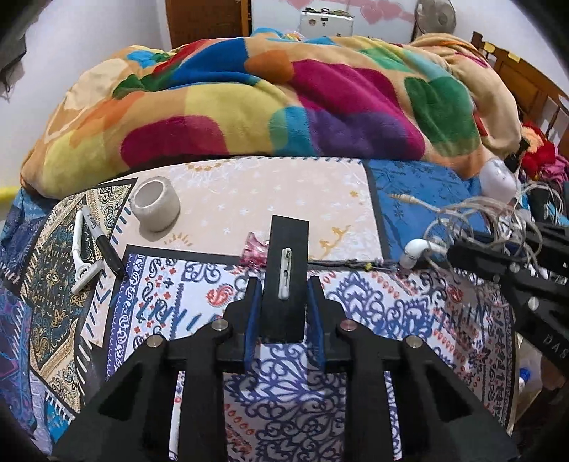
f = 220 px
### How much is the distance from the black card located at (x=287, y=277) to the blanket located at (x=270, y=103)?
19.4 cm

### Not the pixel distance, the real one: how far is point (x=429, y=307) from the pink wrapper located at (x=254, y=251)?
12.2 cm

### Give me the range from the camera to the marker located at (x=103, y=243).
13.1 cm

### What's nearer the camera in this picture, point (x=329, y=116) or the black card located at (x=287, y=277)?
The black card located at (x=287, y=277)

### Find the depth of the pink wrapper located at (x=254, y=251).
13.6 cm

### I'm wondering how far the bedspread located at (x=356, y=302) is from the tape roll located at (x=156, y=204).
14.1 cm

